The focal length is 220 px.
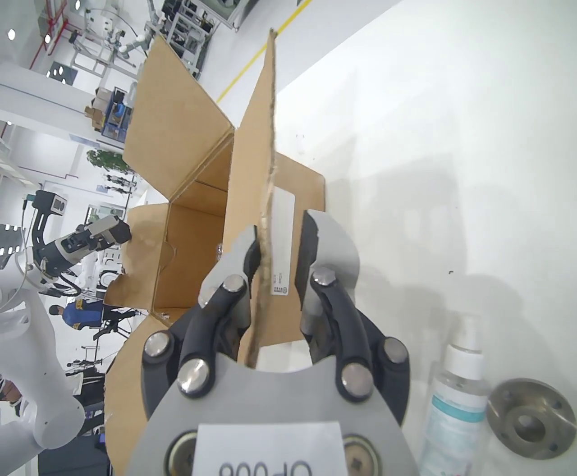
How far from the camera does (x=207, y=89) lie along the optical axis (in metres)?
3.548

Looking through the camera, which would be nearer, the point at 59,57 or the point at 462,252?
the point at 462,252

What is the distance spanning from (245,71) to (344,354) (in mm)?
2956

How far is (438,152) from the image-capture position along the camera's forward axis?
0.711 feet

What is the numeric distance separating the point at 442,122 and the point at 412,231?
0.120 meters

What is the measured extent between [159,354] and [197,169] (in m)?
0.334

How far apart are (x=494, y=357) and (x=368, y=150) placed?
0.251 meters

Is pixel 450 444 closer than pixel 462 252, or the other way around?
pixel 450 444

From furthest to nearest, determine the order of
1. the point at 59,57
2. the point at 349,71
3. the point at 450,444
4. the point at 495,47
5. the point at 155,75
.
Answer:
the point at 59,57
the point at 349,71
the point at 155,75
the point at 495,47
the point at 450,444

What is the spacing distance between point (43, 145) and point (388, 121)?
7831 millimetres

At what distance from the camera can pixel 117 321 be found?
378.7cm

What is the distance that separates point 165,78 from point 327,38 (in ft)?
5.327

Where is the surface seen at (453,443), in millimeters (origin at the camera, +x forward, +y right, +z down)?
(140, 129, 157)

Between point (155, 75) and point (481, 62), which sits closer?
point (481, 62)

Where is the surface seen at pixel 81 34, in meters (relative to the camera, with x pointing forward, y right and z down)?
(4.305, -4.449, -4.435)

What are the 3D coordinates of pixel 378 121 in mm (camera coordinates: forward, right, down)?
(279, 131, -145)

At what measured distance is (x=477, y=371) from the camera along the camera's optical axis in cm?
14.8

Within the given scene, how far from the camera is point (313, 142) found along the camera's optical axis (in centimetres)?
37.7

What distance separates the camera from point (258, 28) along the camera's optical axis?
232.4 centimetres

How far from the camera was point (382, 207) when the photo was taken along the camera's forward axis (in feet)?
0.845

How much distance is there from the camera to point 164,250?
1.457 feet

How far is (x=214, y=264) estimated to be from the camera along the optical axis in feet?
1.661

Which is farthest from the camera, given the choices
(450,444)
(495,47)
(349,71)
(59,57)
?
(59,57)
